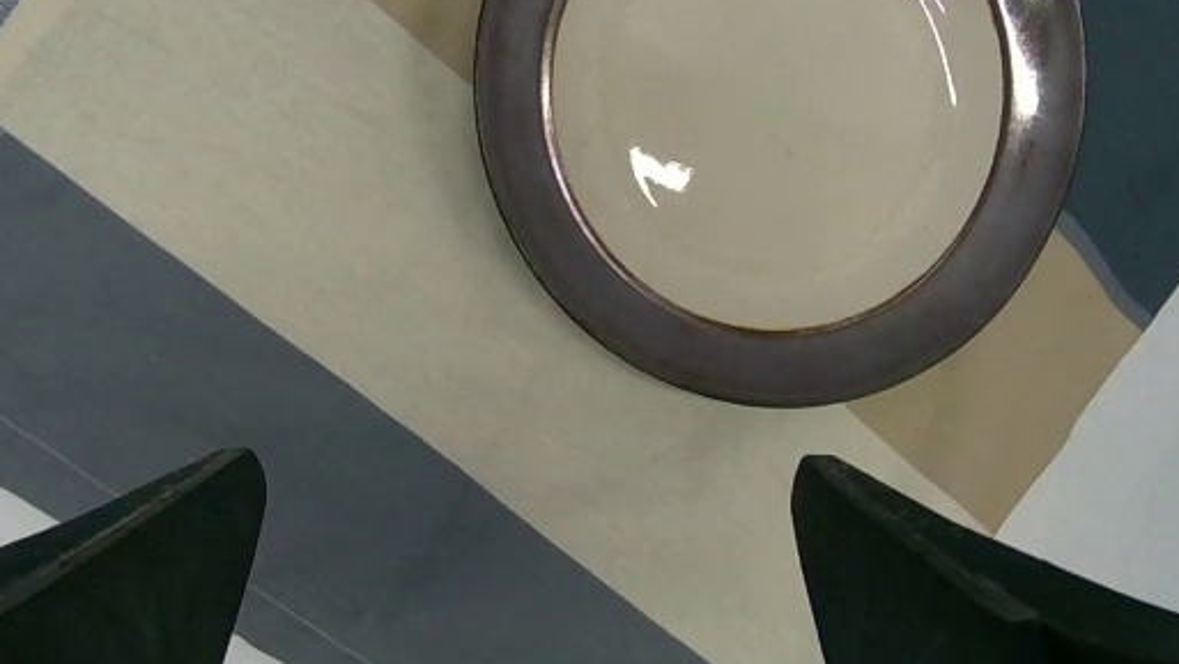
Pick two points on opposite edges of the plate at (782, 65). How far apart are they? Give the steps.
Physical span ≈ 22.1 cm
Opposite edges: (476, 104), (1081, 104)
Apparent span = 1081 − 476 = 605 px
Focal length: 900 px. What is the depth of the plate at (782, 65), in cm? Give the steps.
Distance = focal length × physical span / apparent span = 900 × 22.1 / 605 = 32.9 cm
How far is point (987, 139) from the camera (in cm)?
33.4
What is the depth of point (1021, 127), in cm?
33.0
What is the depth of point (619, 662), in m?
0.35
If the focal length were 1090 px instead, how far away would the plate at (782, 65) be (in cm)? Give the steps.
Distance = focal length × physical span / apparent span = 1090 × 22.1 / 605 = 39.8 cm
